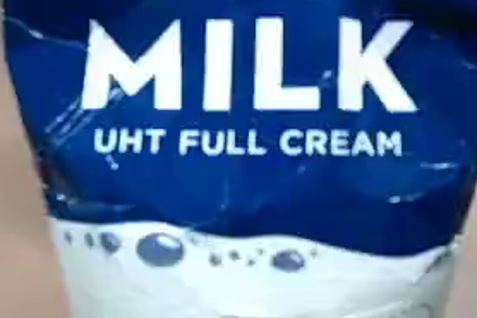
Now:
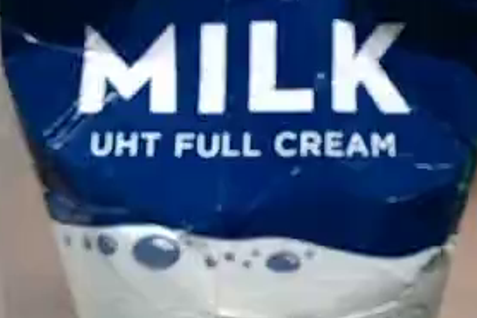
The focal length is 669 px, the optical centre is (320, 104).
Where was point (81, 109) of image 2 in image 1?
moved
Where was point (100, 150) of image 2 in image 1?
moved
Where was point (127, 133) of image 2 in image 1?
moved
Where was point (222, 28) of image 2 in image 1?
moved
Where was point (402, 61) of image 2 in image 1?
moved
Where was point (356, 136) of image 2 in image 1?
moved
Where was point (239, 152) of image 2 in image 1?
moved
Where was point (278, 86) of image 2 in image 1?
moved
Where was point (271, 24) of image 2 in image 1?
moved
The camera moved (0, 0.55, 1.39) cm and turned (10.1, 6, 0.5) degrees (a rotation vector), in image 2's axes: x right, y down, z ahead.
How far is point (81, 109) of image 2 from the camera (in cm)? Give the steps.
Match in image 1: it moved, so can't triangulate
Depth ≈ 7.7 cm
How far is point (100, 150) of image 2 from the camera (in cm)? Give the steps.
Match in image 1: it moved, so can't triangulate
Depth ≈ 7.8 cm
